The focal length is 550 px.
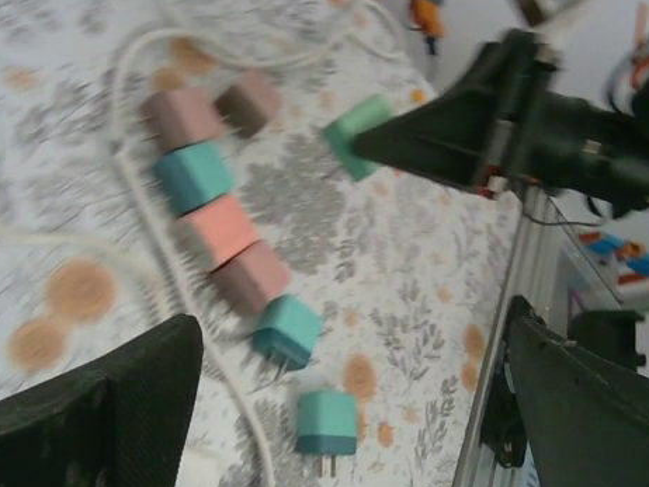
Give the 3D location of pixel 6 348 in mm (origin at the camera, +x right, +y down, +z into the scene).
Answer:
(-177, 59, 311)

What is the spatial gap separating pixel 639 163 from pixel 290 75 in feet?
1.035

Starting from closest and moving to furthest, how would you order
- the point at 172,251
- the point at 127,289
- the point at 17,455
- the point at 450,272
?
the point at 17,455 < the point at 127,289 < the point at 172,251 < the point at 450,272

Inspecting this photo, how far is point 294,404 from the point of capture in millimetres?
423

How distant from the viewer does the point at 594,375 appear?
0.095m

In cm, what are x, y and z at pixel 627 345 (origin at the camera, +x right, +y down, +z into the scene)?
(28.9, 9.8, 50.8)

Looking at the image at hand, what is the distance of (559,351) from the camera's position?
109 mm

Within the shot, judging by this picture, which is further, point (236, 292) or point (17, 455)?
point (236, 292)

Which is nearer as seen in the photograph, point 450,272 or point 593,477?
point 593,477

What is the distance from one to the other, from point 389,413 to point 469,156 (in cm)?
25.5

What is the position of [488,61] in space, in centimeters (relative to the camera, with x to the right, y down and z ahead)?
(9.8, -10.9, 32.6)

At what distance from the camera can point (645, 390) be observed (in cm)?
8.8

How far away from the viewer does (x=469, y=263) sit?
2.073 ft

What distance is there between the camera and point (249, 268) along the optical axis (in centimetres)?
39.8

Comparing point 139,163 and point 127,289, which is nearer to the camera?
point 127,289

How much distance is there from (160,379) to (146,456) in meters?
0.016

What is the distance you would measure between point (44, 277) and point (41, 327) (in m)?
0.031

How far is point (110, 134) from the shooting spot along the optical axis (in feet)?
1.276

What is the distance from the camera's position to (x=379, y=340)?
50.2cm

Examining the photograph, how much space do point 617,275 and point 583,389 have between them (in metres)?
0.887

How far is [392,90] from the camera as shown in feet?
2.054

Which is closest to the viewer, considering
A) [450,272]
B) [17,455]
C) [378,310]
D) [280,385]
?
[17,455]

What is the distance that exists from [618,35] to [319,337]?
19.39 inches
